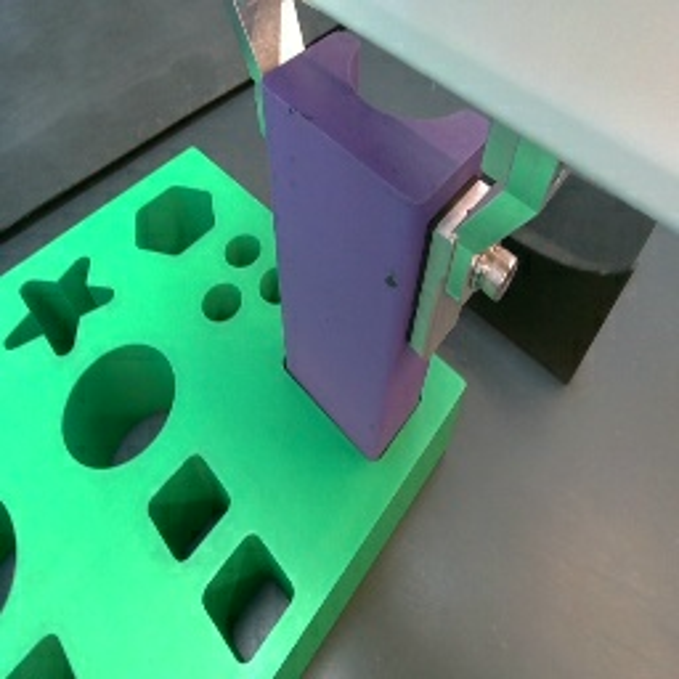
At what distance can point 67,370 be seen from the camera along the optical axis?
0.20m

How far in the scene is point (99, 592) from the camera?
15.2 centimetres

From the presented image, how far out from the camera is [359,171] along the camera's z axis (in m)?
0.11

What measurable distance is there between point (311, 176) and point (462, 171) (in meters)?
0.04

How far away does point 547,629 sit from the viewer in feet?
0.61

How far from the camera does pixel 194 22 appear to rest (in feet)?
1.30

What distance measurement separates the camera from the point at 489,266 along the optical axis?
4.22 inches

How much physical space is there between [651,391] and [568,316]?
71 mm

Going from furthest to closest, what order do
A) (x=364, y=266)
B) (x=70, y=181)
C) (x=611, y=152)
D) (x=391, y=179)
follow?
(x=70, y=181) → (x=364, y=266) → (x=391, y=179) → (x=611, y=152)

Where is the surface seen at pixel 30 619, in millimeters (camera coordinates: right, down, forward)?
(-108, 75, 148)

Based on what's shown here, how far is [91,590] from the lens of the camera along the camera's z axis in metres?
0.15

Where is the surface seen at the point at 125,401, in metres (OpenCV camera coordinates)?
(-0.112, 0.024, 0.225)

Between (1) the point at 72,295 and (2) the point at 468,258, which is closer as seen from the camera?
(2) the point at 468,258

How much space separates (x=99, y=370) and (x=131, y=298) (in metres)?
0.03

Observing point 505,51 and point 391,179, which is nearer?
point 505,51

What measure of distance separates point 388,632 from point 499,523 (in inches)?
2.75

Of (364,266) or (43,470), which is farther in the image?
(43,470)

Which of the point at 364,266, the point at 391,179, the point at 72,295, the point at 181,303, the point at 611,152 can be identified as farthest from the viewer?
the point at 72,295

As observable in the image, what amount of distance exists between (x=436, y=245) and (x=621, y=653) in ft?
0.56

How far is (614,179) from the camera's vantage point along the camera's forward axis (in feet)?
0.20

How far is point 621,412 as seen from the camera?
0.774 ft

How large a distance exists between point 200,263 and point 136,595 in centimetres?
13.1

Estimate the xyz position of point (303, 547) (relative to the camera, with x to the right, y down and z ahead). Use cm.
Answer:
(-1.1, 5.9, 15.8)
